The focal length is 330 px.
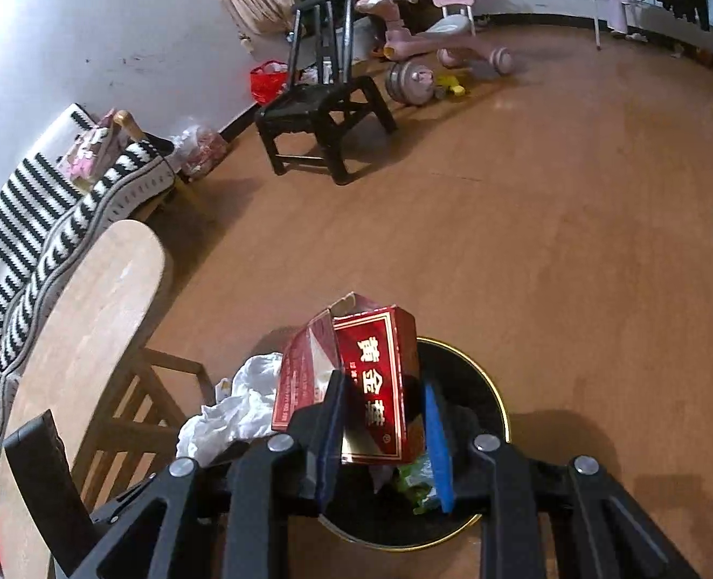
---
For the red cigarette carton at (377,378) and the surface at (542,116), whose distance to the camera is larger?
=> the surface at (542,116)
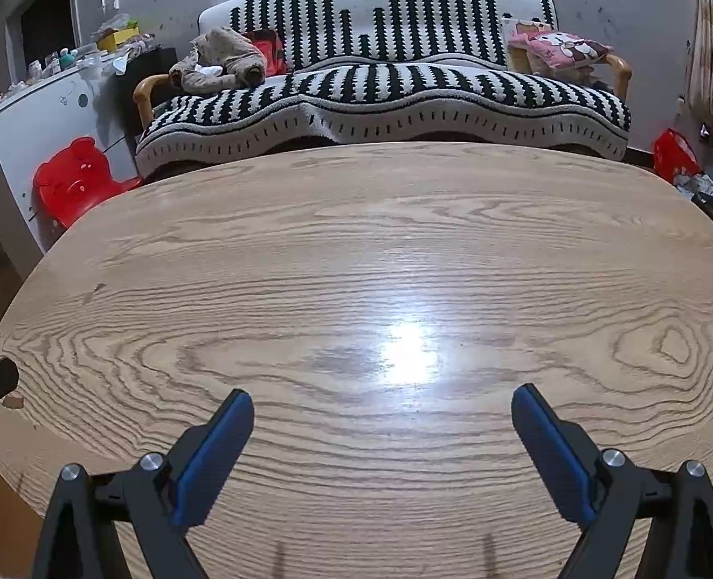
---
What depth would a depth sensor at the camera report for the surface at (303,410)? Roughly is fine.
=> 185 millimeters
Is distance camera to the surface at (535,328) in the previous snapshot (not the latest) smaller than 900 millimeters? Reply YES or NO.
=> YES
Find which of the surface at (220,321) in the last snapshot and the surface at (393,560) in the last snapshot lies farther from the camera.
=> the surface at (220,321) in the last snapshot
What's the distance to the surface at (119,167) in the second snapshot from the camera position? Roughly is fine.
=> 1235 millimeters
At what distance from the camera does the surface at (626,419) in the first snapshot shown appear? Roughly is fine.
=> 399 millimeters
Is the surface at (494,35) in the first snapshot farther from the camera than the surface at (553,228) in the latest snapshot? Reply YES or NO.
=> YES
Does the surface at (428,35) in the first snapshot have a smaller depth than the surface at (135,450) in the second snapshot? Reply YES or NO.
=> NO
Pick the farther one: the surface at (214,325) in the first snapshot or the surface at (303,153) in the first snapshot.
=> the surface at (303,153) in the first snapshot
